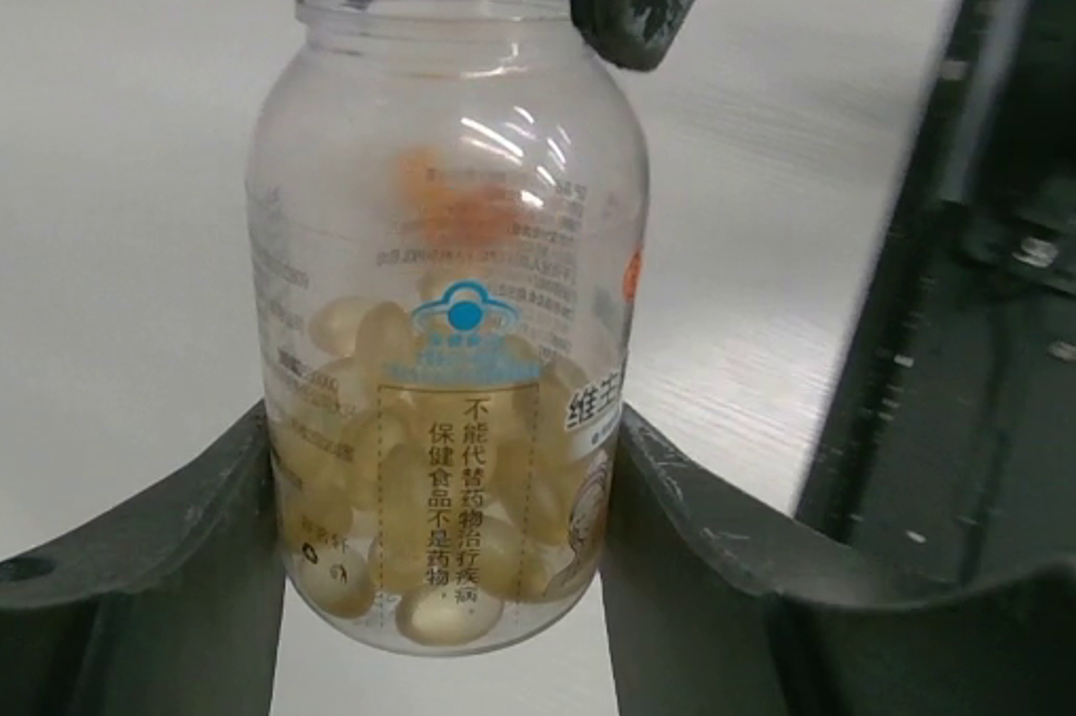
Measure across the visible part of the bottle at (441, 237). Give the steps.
True span ≈ 4.9 cm
Opposite edges: (249, 218), (639, 257)
Span in the image = √((639 − 249)² + (257 − 218)²) = 392 px
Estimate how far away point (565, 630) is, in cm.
40.8
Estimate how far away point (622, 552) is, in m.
0.113
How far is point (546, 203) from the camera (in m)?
0.090
